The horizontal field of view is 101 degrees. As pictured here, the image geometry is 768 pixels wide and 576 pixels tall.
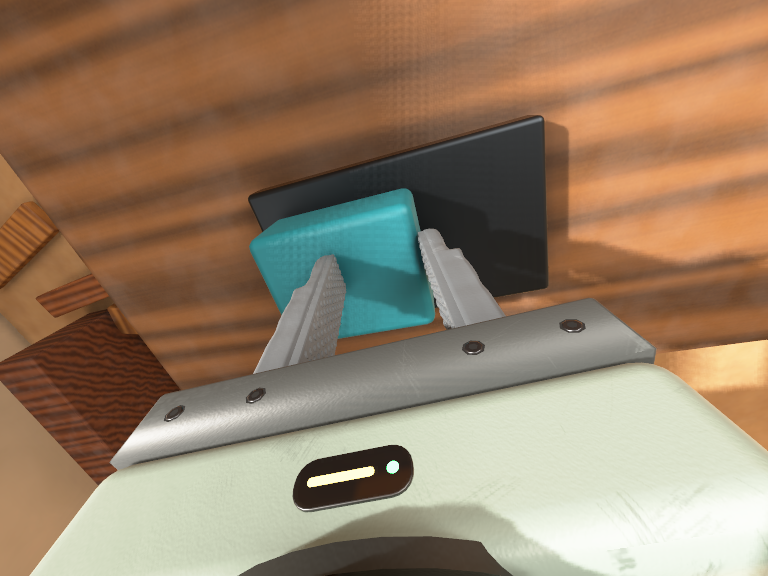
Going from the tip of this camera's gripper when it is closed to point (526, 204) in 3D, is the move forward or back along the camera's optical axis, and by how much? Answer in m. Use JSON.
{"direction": "forward", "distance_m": 0.023}

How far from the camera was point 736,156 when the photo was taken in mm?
206

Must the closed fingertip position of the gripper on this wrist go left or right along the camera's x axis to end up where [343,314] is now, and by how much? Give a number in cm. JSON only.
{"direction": "left", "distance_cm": 2.4}

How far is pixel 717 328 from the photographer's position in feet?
0.878

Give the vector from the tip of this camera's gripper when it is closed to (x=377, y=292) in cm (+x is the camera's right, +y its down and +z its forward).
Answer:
(-0.2, 1.8, 0.7)

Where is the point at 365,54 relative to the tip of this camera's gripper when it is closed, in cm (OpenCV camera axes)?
(-1.0, -13.0, 1.2)

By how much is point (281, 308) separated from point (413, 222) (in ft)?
0.331

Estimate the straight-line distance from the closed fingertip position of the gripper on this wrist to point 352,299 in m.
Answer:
0.031

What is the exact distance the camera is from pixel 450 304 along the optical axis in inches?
4.14

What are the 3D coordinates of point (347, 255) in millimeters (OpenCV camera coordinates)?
(-21, -19, 182)

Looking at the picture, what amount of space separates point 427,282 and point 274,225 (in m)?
0.106

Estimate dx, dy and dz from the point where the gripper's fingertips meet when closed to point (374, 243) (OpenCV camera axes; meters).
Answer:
(-0.003, -0.009, -0.008)

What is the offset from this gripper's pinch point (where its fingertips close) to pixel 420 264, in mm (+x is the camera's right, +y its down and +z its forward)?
(23, 2, -2)

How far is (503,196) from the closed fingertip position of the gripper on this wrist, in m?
0.094

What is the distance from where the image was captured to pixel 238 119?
0.726ft

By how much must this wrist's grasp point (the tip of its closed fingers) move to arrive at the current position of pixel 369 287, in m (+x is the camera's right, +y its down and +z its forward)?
(-0.007, 0.015, 0.006)

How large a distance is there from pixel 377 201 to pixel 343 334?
0.088 metres

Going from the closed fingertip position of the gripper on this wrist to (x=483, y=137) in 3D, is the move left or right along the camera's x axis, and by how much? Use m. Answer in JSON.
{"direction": "right", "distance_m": 0.062}

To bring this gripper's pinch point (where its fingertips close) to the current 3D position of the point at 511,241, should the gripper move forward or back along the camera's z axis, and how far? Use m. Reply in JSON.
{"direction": "forward", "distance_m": 0.036}

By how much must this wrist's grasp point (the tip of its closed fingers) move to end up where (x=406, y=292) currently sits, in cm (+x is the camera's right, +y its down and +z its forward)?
(1.6, 1.8, 0.5)
